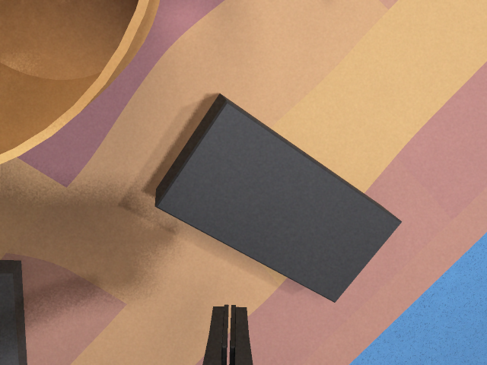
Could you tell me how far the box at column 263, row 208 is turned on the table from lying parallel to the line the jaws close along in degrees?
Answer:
33°
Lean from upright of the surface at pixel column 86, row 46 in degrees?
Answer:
90°
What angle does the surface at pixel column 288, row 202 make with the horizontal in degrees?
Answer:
0°
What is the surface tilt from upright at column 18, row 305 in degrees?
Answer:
1°
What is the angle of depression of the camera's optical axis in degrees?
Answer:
67°
